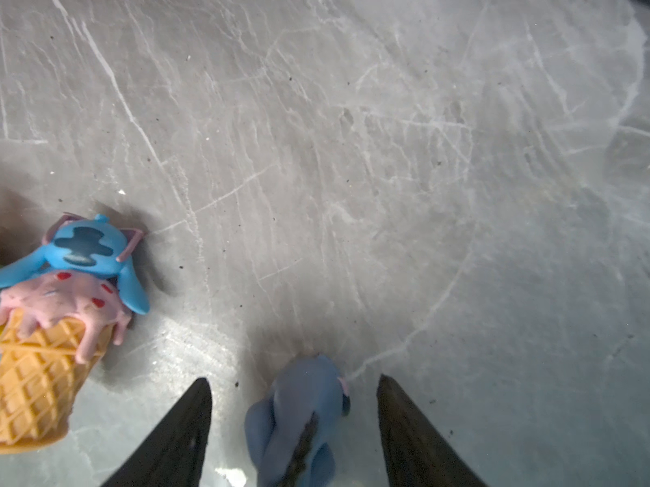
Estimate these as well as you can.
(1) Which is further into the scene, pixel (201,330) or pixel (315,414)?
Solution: Pixel (201,330)
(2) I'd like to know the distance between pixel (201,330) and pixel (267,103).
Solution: 0.103 m
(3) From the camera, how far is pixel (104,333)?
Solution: 0.096 m
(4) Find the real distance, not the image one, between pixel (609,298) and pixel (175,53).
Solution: 0.224 m
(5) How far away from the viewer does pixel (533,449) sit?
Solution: 0.125 m
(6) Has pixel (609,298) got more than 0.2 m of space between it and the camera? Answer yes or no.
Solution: No
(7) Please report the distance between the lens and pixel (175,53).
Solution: 0.126 m
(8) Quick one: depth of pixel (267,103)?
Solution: 0.128 m
